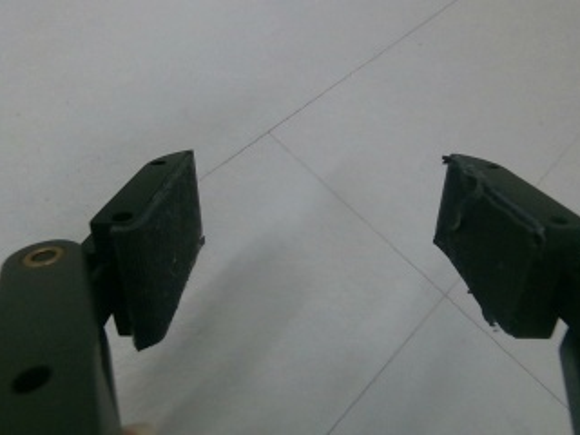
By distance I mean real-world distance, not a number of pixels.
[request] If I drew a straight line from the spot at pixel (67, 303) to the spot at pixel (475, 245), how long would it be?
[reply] around 8.5 cm
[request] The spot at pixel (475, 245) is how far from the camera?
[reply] around 9.2 cm
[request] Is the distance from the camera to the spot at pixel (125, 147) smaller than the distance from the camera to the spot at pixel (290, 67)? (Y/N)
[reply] Y
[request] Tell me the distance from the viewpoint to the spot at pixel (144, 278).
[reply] around 8.1 cm
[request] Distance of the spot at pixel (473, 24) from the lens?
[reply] around 20.4 cm
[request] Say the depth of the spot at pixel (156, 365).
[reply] around 12.1 cm
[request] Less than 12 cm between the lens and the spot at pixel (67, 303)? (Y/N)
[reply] Y
